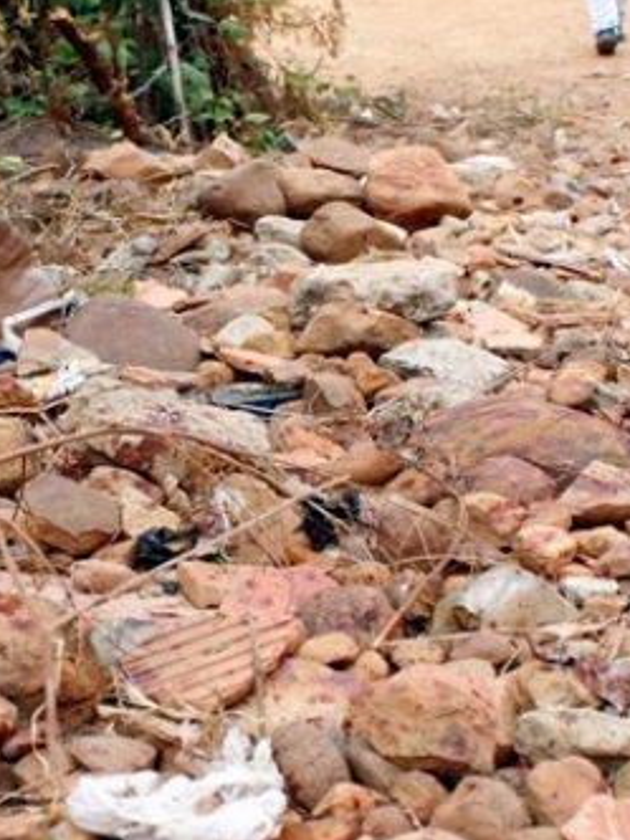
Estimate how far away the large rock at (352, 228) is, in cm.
425.4
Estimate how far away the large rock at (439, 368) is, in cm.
331.9
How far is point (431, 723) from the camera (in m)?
1.979
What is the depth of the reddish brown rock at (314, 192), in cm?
462.9
